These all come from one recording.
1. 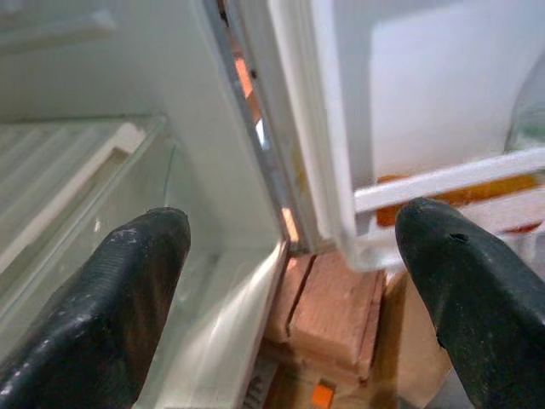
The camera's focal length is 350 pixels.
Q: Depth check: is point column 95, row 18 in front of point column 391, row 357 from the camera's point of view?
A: yes
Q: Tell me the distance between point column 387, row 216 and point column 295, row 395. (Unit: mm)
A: around 412 mm
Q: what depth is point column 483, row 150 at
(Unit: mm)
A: around 380 mm
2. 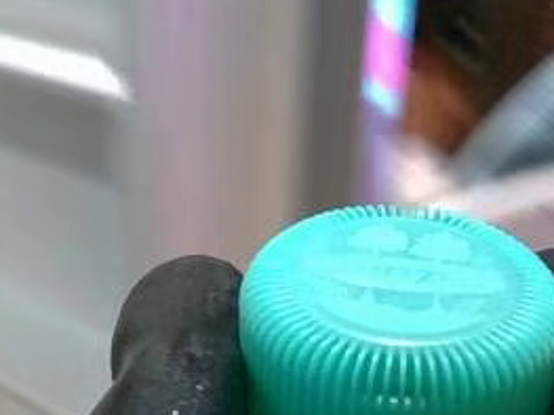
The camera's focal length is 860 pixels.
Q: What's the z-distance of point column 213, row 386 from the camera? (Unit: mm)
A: around 71 mm
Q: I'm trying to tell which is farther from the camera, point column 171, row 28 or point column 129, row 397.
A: point column 171, row 28
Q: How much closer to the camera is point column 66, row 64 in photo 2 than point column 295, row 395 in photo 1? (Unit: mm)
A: 231 mm
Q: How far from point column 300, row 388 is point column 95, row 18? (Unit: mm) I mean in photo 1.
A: around 611 mm
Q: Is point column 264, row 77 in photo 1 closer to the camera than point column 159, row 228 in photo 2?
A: yes
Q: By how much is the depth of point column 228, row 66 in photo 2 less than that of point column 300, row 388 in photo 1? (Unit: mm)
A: 255 mm
